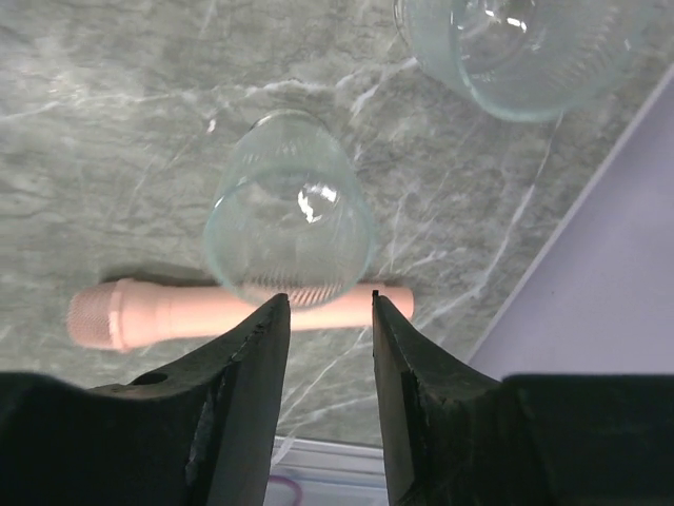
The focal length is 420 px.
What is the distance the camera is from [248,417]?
9.0 cm

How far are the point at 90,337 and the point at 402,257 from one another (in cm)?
22.0

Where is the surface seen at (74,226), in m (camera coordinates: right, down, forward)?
(-0.178, -0.016, 0.270)

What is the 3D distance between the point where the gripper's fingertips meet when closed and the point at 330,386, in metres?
0.257

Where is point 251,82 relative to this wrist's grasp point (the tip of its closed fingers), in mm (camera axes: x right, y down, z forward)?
(-48, -115, 87)

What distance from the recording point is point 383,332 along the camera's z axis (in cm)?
10.7

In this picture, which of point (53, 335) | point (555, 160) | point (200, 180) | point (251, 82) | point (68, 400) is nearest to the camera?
point (68, 400)

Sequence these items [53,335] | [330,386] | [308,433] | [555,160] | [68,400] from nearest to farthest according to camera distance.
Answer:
[68,400] → [555,160] → [53,335] → [330,386] → [308,433]

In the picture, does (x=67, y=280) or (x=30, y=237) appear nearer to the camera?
(x=30, y=237)

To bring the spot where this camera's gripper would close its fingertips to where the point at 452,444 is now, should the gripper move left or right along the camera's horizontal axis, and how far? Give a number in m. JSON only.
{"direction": "right", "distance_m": 0.018}

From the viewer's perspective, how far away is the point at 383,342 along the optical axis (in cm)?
10.5

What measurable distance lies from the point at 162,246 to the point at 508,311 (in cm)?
29.7

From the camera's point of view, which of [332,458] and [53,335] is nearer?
[53,335]

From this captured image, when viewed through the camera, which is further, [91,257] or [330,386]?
[330,386]

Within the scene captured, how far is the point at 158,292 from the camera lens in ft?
0.905

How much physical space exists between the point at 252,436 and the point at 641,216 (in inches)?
12.35

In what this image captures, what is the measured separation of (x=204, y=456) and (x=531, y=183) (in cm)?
28.9

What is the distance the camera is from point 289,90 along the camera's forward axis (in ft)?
0.790

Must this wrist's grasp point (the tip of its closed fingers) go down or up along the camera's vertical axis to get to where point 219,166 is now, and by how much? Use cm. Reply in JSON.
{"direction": "up", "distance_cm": 7.2}

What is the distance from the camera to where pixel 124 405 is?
4.3 cm

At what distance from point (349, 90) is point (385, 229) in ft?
0.329

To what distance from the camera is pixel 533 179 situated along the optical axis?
292 millimetres

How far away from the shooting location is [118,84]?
0.228 m

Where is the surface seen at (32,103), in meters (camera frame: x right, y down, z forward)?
(-0.174, -0.082, 0.228)

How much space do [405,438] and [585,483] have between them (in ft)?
0.136

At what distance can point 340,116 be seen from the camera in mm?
253

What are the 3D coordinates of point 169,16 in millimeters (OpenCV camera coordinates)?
(-92, -123, 214)
